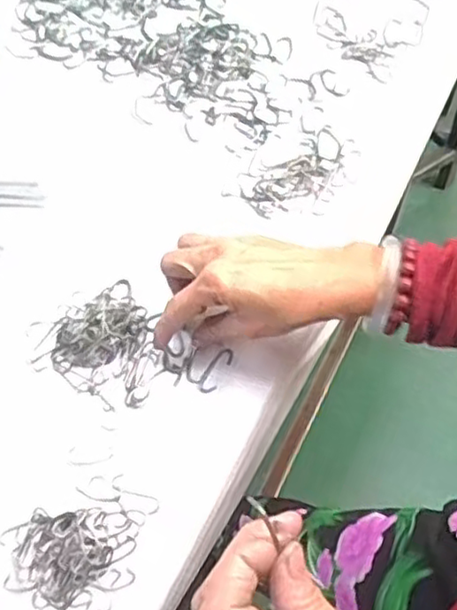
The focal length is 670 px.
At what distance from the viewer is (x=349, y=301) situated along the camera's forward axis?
0.398 m

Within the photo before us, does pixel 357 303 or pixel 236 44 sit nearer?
pixel 357 303

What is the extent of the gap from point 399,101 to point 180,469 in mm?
372

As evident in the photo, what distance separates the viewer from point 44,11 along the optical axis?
2.172ft

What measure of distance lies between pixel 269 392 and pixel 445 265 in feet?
0.516

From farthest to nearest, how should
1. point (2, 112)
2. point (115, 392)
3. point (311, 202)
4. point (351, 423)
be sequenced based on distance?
point (351, 423), point (2, 112), point (311, 202), point (115, 392)

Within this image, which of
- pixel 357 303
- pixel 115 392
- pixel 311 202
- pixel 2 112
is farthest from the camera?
pixel 2 112

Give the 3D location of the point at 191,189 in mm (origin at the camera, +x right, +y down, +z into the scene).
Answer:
(-30, -95, 555)

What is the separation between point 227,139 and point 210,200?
0.065 m

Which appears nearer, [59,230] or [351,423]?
[59,230]

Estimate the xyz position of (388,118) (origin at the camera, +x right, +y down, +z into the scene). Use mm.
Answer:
(139, -162, 576)

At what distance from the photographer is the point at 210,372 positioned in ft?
1.563

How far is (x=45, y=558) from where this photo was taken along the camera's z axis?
0.418 m

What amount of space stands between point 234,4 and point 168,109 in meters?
0.142

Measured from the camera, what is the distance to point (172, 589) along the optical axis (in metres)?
0.415

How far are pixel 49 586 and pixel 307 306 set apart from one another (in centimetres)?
23.4

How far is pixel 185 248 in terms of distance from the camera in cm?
45.4

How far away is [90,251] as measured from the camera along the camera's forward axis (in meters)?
0.528

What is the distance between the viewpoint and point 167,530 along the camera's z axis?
1.404 ft

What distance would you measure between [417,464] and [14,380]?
0.946m

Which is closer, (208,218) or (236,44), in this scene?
(208,218)

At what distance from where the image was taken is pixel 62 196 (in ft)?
1.833

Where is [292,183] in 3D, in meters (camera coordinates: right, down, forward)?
(0.053, -0.099, 0.549)
